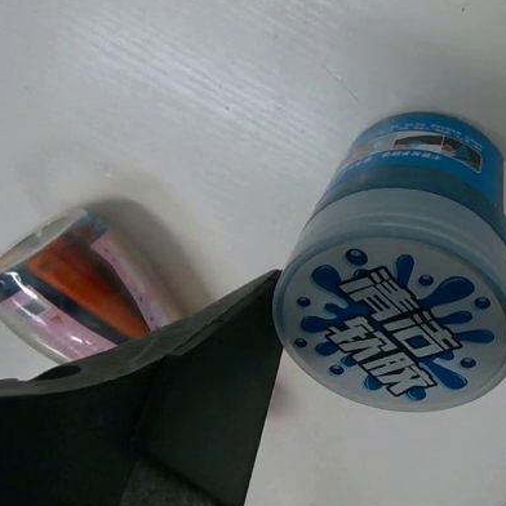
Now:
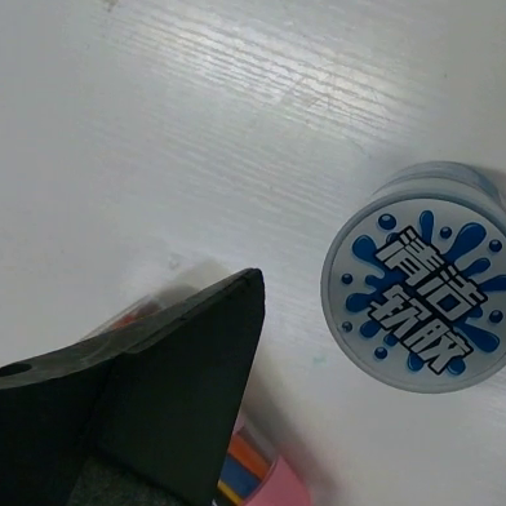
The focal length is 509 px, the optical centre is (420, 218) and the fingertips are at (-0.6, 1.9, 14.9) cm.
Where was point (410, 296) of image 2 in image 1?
[375, 329]
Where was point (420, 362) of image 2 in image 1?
[378, 383]
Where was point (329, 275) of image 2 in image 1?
[283, 295]
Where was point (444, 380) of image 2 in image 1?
[402, 402]
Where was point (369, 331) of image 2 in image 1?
[326, 350]
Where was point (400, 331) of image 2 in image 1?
[360, 355]
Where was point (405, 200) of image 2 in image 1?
[382, 237]
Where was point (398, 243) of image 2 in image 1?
[367, 280]
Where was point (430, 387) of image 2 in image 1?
[386, 405]
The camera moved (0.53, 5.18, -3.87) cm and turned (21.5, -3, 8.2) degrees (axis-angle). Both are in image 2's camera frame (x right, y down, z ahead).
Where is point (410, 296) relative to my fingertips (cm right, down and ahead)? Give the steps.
Match in image 1: (375, 329)
Lens distortion: small
Without the rotation = (375, 329) rotated by (-21.5, 3, -8.2) degrees = (431, 562)
Disparity in y = 562 - 296 = 266 px
Pixels from centre = 562 - 218 = 344 px
Depth = (focal length * move down - pixels from centre * move ahead) / disparity = (509 * 5.18 - 344 * (-3.87)) / 266 = (2636.62 - (-1331.28)) / 266 = 3967.9 / 266 = 14.9 cm
Right of the camera = (x - centre x) * depth / focal length = (410 - 420) * 14.9 / 509 = -0.3 cm
Down from the camera = (y - centre y) * depth / focal length = (296 - 218) * 14.9 / 509 = 2.3 cm
From the fingertips = (right, down, depth) - fingertips = (-0.3, 2.3, 14.9) - (-0.6, 1.9, 14.9) = (0.3, 0.4, 0.0) cm
Is that point where the fingertips would close? yes
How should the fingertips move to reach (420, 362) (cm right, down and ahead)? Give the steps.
Match in image 1: (378, 383)
Lens distortion: small
Without the rotation = (378, 383) rotated by (-21.5, 3, -8.2) degrees = (444, 639)
Disparity in y = 639 - 362 = 277 px
Pixels from centre = 639 - 218 = 421 px
Depth = (focal length * move down - pixels from centre * move ahead) / disparity = (509 * 5.18 - 421 * (-3.87)) / 277 = (2636.62 - (-1629.27)) / 277 = 4265.89 / 277 = 15.4 cm
Right of the camera = (x - centre x) * depth / focal length = (420 - 420) * 15.4 / 509 = 0.0 cm
Down from the camera = (y - centre y) * depth / focal length = (362 - 218) * 15.4 / 509 = 4.4 cm
From the fingertips = (right, down, depth) - fingertips = (0.0, 4.4, 15.4) - (-0.6, 1.9, 14.9) = (0.6, 2.5, 0.5) cm
Is that point where the fingertips would close? no
